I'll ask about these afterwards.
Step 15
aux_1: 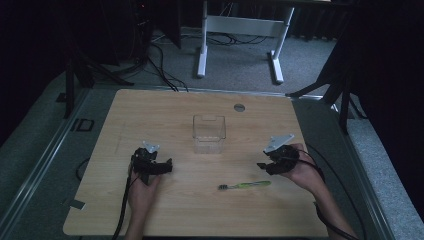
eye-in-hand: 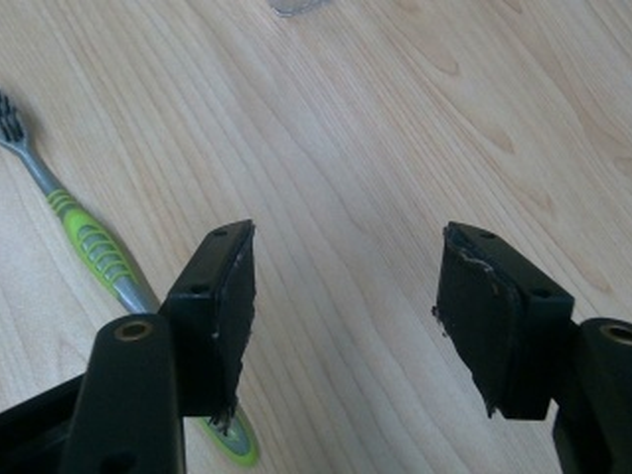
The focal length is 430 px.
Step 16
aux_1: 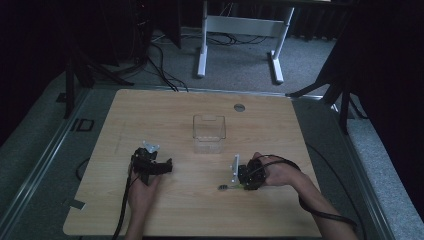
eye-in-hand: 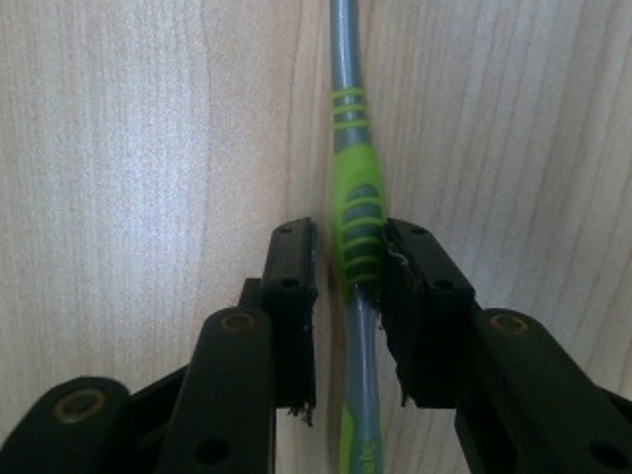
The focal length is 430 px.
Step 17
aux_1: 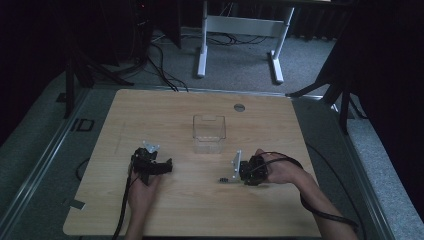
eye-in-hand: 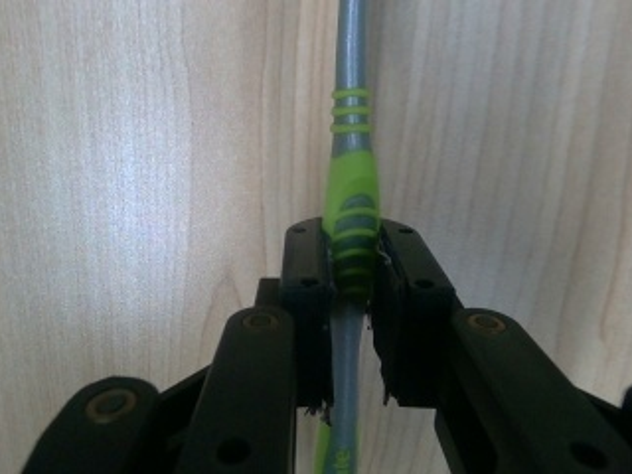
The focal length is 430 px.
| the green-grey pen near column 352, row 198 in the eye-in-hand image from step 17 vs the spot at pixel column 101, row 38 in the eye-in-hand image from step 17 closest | green-grey pen near column 352, row 198 in the eye-in-hand image from step 17 |
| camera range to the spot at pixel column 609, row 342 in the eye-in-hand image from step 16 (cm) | 12.5 |
